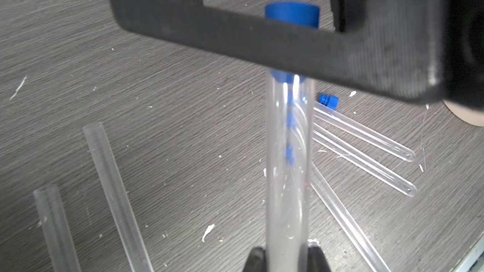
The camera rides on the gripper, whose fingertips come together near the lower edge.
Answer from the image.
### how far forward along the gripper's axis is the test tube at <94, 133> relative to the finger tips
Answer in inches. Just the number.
5.7

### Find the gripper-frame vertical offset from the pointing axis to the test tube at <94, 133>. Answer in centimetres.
3.0 down

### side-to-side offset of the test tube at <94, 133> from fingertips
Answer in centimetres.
17.0 to the left

